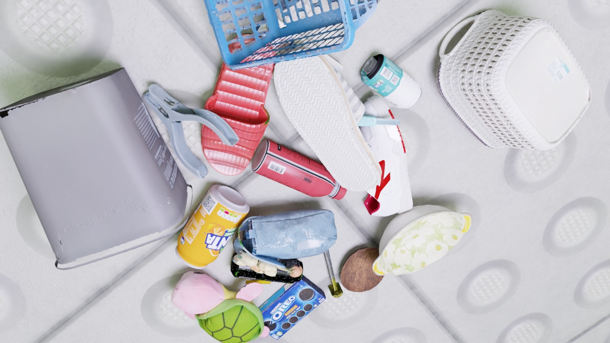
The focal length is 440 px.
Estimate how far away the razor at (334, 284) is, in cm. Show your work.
Edge pixels: (323, 252), (339, 297)
Physical span parallel to the image plane ≈ 9.8 cm
Span in pixels = √((339 − 323)² + (297 − 252)²) = 48 px
Depth = focal length × physical span ÷ span in pixels = 440 × 9.8 ÷ 48 = 89.8 cm
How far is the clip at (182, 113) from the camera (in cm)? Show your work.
Edge pixels: (150, 84), (203, 177)
Physical span parallel to the image plane ≈ 17.2 cm
Span in pixels = √((203 − 150)² + (177 − 84)²) = 107 px
Depth = focal length × physical span ÷ span in pixels = 440 × 17.2 ÷ 107 = 70.7 cm
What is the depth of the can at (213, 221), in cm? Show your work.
Edge pixels: (235, 190), (186, 263)
Physical span parallel to the image plane ≈ 15.8 cm
Span in pixels = √((235 − 186)² + (263 − 190)²) = 88 px
Depth = focal length × physical span ÷ span in pixels = 440 × 15.8 ÷ 88 = 79.0 cm
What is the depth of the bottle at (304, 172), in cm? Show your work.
Edge pixels: (254, 152), (346, 191)
Physical span parallel to the image plane ≈ 17.7 cm
Span in pixels = √((346 − 254)² + (191 − 152)²) = 100 px
Depth = focal length × physical span ÷ span in pixels = 440 × 17.7 ÷ 100 = 77.9 cm
